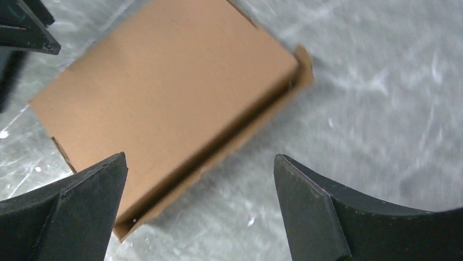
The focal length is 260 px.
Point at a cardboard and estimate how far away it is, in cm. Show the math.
Position in the image: (170, 92)
Edge pixels: (76, 170), (254, 24)
Span in pixels = √((254 − 76)² + (170 − 24)²) = 230 px
Real span ≈ 25.2 cm
Depth = focal length × real span ÷ span in pixels = 260 × 25.2 ÷ 230 = 28.5 cm
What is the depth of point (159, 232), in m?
0.318
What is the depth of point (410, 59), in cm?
32.6
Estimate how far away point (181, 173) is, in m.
0.286
